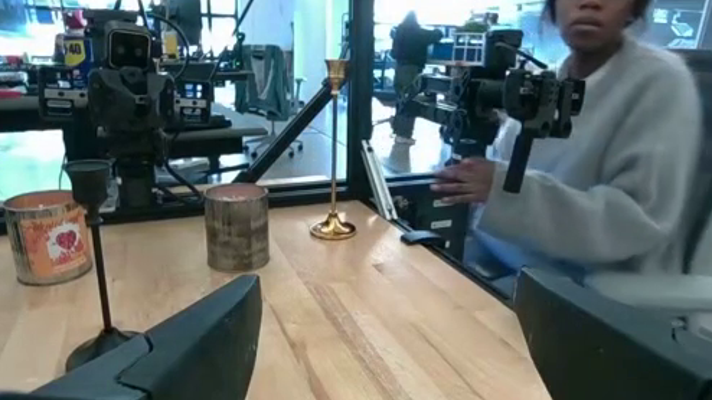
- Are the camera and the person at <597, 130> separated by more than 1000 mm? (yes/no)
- No
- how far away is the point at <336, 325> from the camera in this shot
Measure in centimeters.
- 45.4 cm
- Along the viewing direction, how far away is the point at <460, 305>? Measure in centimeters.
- 49.7 cm
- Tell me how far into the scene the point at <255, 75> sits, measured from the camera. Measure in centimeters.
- 378.6 cm
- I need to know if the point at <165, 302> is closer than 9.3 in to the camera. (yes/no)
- No
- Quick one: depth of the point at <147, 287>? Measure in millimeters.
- 511 mm
